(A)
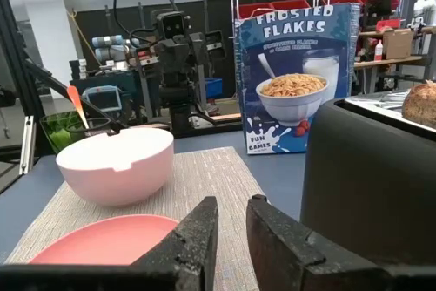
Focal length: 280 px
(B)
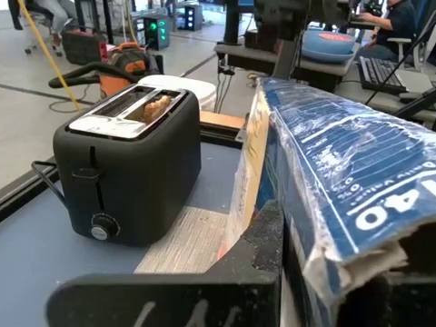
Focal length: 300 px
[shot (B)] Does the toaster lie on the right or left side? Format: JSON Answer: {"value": "left"}
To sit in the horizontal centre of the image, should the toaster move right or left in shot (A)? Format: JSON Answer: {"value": "left"}
